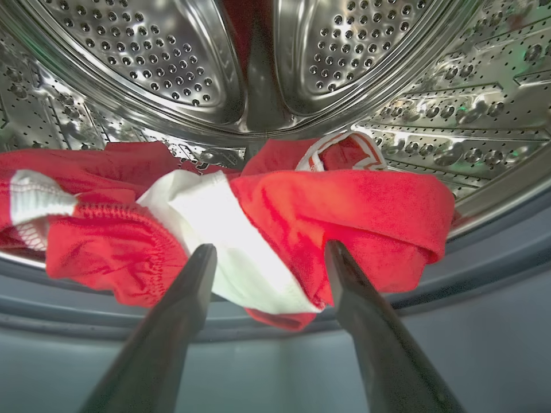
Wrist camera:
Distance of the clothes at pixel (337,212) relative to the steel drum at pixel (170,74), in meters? About 0.352 meters.
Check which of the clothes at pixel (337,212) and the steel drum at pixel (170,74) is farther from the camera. That would be the steel drum.
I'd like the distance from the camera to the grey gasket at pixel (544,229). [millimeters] Approximately 101 millimeters.
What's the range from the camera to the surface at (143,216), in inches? The surface at (143,216) sits about 4.6 inches away.
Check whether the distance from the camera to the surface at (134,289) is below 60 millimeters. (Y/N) N
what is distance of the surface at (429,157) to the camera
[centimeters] It's 27.3 centimeters away.
